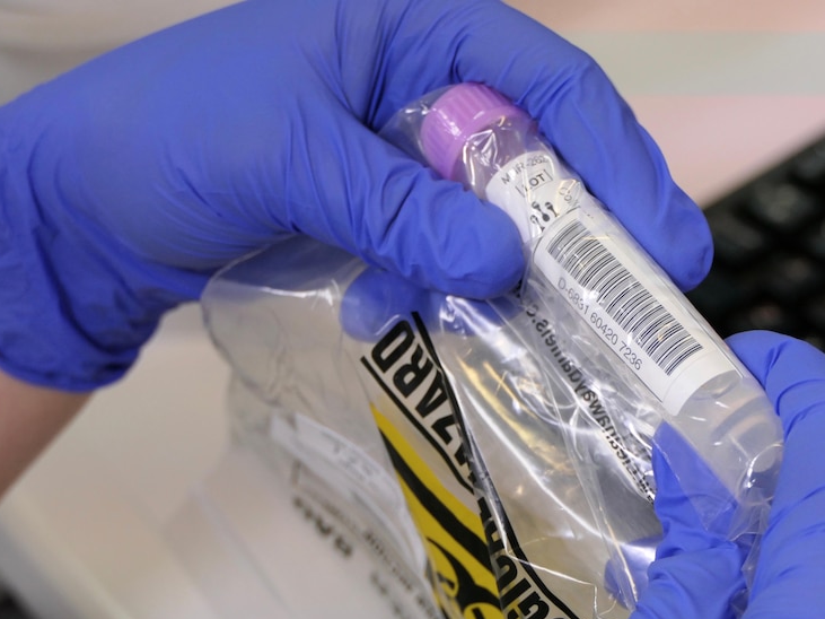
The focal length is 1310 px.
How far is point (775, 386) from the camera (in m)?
0.208
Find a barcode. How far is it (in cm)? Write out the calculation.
Position in the image: (623, 297)
Opposite edges: (559, 233), (685, 359)
Size in the image = sqrt((685 - 559)^2 + (359 - 233)^2) = 178 px
True size: about 2.8 cm
Distance from the camera = focal length * true size / size in the image = 1310 * 2.8 / 178 = 20.6 cm
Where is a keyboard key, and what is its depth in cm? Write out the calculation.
Position in the image: (783, 207)
Opposite edges: (746, 201), (822, 212)
Size in the image = sqrt((822 - 746)^2 + (212 - 201)^2) = 77 px
True size: about 1.8 cm
Distance from the camera = focal length * true size / size in the image = 1310 * 1.8 / 77 = 30.6 cm
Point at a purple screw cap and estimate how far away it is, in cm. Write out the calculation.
Position in the image: (462, 122)
Opposite edges: (424, 153), (498, 93)
Size in the image = sqrt((498 - 424)^2 + (153 - 93)^2) = 95 px
True size: about 1.6 cm
Distance from the camera = focal length * true size / size in the image = 1310 * 1.6 / 95 = 22.1 cm
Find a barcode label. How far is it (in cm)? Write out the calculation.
Position in the image: (607, 279)
Opposite edges: (508, 164), (700, 385)
Size in the image = sqrt((700 - 508)^2 + (385 - 164)^2) = 293 px
True size: about 4.6 cm
Distance from the camera = focal length * true size / size in the image = 1310 * 4.6 / 293 = 20.6 cm
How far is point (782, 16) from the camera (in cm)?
36.9
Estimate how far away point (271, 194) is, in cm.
23.4
